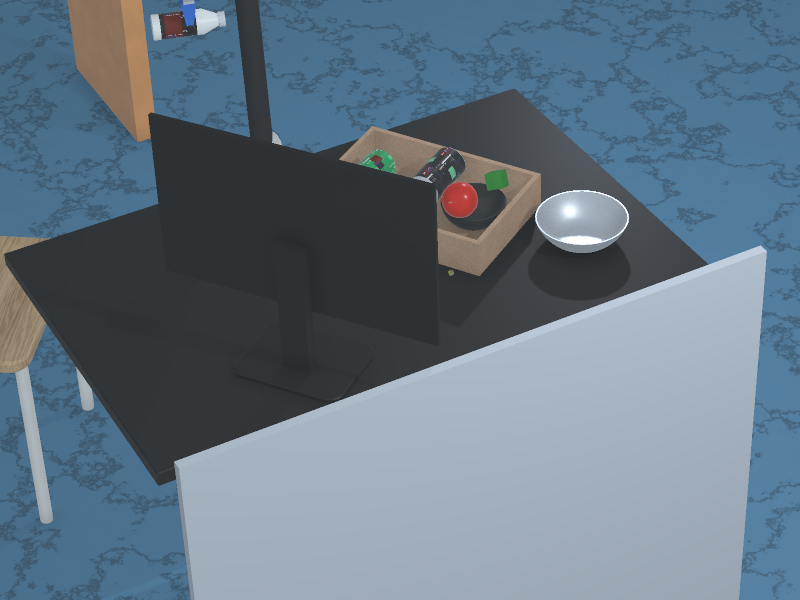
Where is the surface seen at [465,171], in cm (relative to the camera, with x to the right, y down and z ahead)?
(13.0, -25.5, 463.8)

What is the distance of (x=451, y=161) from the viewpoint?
4565mm

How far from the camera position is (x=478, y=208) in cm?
458.4

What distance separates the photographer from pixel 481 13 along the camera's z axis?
671.3 centimetres

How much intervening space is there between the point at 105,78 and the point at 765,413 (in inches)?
82.95

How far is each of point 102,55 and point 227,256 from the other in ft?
7.364

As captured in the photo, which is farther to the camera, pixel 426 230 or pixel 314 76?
pixel 314 76

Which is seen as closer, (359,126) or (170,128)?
(170,128)

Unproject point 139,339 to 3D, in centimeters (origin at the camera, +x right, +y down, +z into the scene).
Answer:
(-48.1, 7.3, 430.5)

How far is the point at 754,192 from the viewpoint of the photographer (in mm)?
5967

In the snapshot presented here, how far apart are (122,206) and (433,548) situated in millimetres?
2048

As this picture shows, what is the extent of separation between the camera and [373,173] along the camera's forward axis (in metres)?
3.888

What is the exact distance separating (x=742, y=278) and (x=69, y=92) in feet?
8.961

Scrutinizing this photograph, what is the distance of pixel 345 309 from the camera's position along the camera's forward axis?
410.2cm

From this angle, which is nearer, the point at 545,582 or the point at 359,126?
the point at 545,582

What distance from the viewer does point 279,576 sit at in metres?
4.083

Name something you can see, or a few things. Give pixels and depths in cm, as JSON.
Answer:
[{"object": "can", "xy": [442, 169], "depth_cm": 454.2}, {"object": "block", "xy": [496, 179], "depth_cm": 453.0}]

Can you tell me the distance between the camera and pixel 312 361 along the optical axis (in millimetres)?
4196
